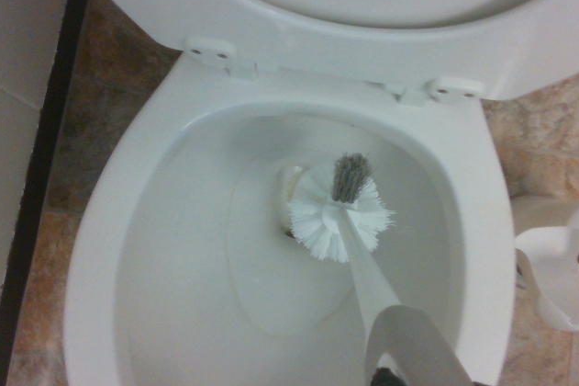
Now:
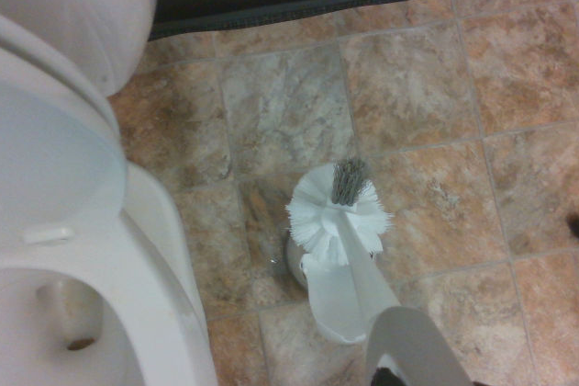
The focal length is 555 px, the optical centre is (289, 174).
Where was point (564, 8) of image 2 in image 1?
out of view
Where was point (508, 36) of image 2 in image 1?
out of view
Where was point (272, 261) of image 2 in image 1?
hidden
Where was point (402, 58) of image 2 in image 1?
out of view
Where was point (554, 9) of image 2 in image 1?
out of view
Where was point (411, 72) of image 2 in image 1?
out of view
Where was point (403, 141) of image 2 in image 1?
out of view
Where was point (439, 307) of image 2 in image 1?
out of view
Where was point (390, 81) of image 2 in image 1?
out of view
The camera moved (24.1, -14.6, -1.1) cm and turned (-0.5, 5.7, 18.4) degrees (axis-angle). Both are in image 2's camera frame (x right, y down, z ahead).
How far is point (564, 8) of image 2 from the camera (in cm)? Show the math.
Same point in image 1: out of view, so can't triangulate
Estimated depth ≈ 96.8 cm
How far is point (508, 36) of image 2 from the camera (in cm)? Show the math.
Same point in image 1: out of view, so can't triangulate
Estimated depth ≈ 95.3 cm
